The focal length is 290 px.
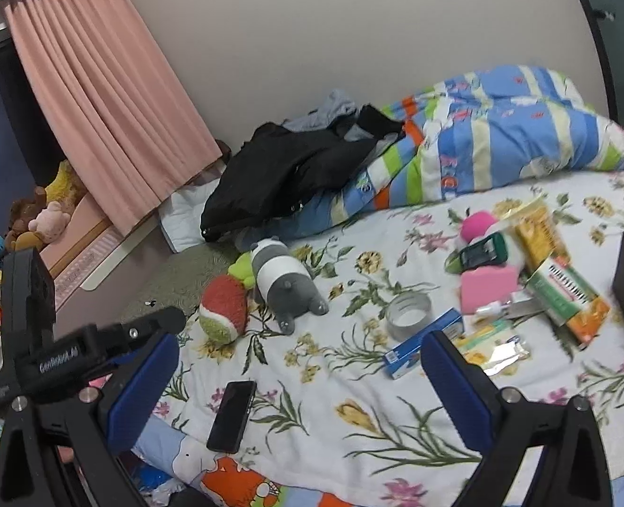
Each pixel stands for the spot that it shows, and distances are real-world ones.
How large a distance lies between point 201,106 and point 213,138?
0.219 metres

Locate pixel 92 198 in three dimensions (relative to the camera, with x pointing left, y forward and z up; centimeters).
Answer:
(92.6, 94.5, 23.0)

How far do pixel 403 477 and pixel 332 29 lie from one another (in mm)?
1499

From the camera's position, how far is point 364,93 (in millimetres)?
1190

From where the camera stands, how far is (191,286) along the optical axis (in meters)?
0.955

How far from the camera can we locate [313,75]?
47.32 inches

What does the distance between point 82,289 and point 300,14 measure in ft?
5.027

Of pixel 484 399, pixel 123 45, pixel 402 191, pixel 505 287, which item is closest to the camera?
pixel 484 399

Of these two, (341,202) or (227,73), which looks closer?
(341,202)

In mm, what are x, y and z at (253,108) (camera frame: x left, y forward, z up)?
(310, 1406, 785)

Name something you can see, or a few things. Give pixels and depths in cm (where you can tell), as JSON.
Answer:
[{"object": "black phone", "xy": [231, 415], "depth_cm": 48.2}, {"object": "panda plush", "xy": [283, 279], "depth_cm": 62.4}, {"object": "watermelon plush", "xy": [224, 312], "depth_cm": 63.7}, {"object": "blue box", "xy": [411, 348], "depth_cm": 39.7}, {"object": "yellow snack bag", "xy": [540, 230], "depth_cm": 38.4}, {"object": "green-orange carton", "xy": [567, 300]}]

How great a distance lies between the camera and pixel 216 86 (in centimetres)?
136.4

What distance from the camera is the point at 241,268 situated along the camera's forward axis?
79.5cm

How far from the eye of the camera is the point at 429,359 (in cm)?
10.8

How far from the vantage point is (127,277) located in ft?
3.479

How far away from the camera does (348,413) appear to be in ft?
1.293

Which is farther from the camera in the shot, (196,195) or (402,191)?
(196,195)

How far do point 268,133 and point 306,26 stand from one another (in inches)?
24.81
